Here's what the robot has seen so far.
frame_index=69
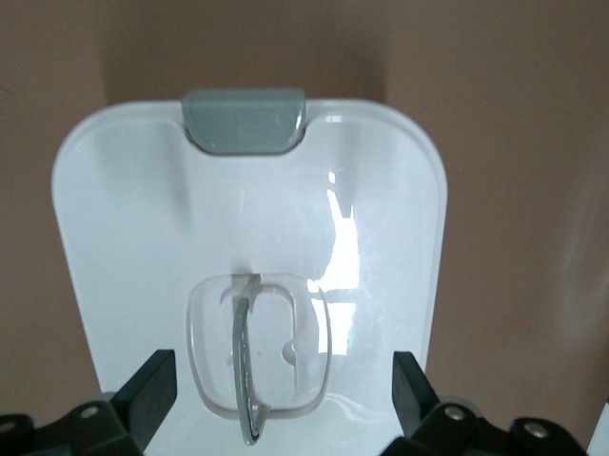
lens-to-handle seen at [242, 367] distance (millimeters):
230
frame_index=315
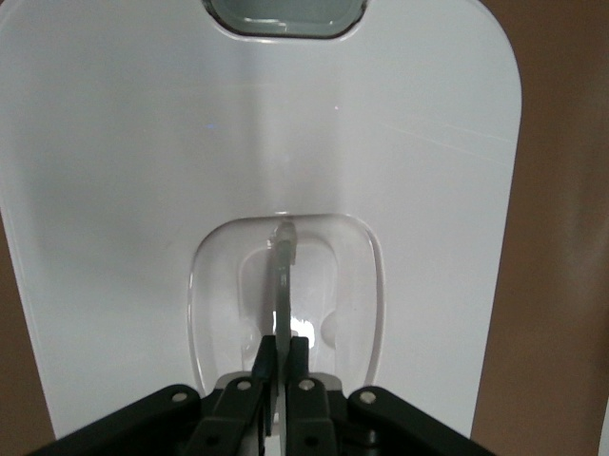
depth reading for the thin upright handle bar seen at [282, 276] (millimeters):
169
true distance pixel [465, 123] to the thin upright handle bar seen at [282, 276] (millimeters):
120
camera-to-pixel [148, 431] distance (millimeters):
98
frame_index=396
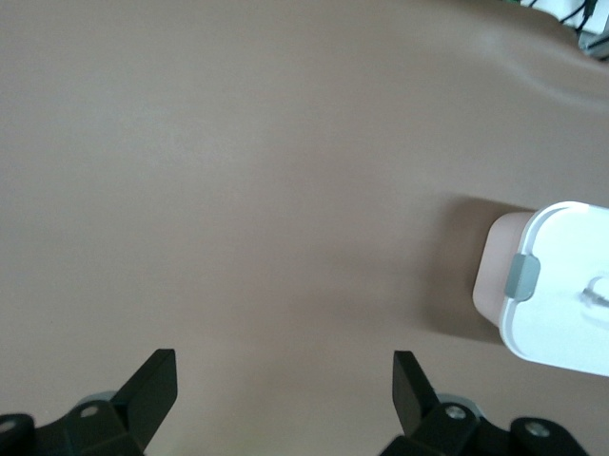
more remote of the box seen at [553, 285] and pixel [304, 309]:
pixel [304, 309]
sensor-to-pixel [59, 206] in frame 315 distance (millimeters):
156
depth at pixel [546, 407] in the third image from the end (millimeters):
482
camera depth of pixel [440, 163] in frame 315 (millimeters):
189
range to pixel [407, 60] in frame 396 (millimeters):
623
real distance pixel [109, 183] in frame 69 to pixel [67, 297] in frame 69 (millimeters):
265
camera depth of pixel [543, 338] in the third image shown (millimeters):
531
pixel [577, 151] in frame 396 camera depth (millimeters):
663
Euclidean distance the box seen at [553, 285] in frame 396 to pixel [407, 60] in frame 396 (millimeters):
423
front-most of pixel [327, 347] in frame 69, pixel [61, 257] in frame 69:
pixel [327, 347] in frame 69
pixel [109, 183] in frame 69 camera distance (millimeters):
206
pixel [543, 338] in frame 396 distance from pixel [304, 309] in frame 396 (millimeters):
370
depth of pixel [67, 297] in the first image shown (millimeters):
400
